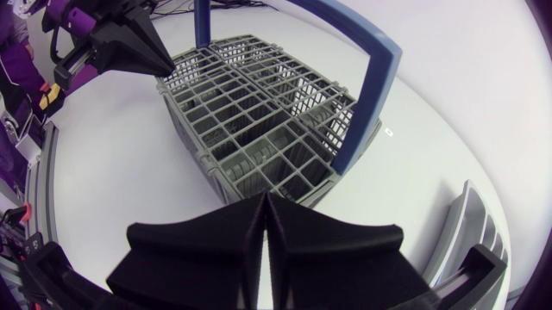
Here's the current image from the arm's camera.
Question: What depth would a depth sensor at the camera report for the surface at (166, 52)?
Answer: 17 cm.

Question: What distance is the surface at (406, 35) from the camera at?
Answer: 39 cm.

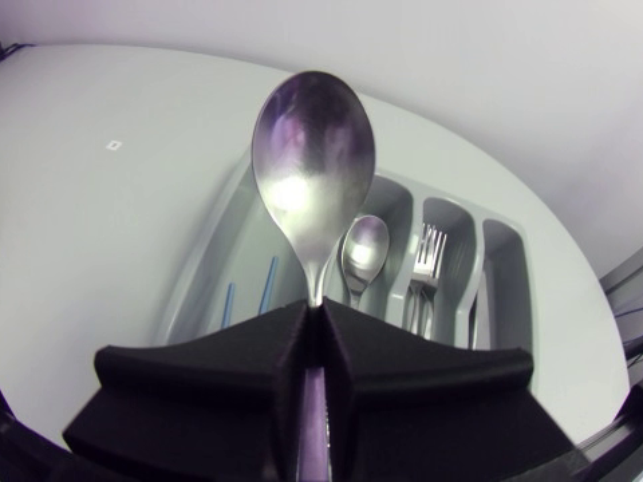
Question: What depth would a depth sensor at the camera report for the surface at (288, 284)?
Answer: 25 cm.

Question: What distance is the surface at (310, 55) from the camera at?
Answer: 43 cm.

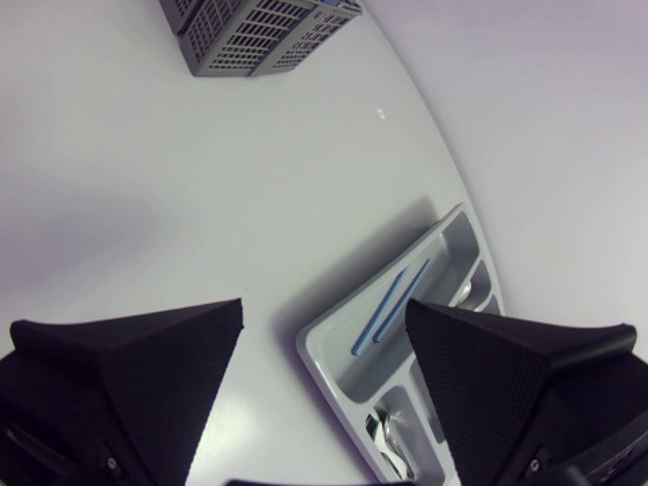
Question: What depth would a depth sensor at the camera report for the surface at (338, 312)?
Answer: 23 cm.

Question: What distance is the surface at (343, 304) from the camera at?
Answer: 24 cm.

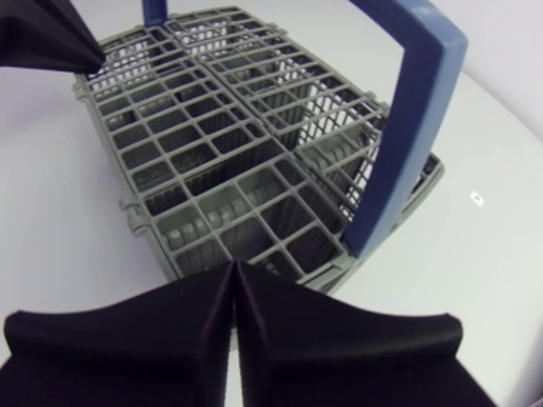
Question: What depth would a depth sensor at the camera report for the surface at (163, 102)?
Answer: 17 cm.

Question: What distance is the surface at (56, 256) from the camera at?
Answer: 22 cm.

